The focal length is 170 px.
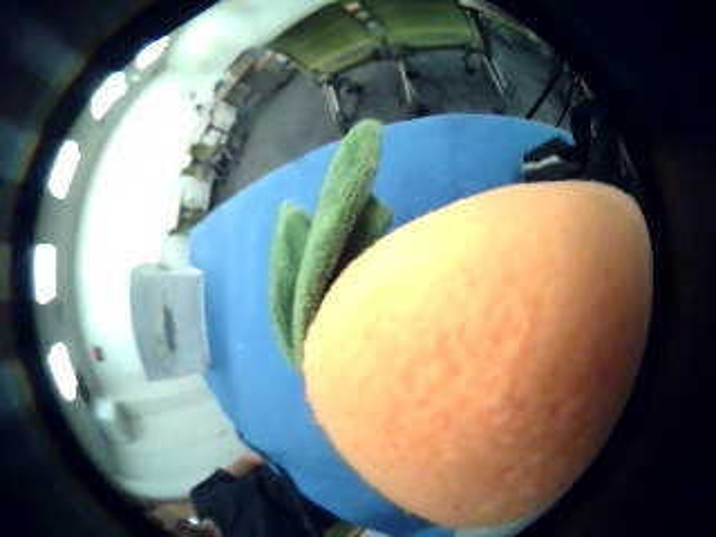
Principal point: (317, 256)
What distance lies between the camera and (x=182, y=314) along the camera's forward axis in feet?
0.912

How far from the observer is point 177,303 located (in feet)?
0.890

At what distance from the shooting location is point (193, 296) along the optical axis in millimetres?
296
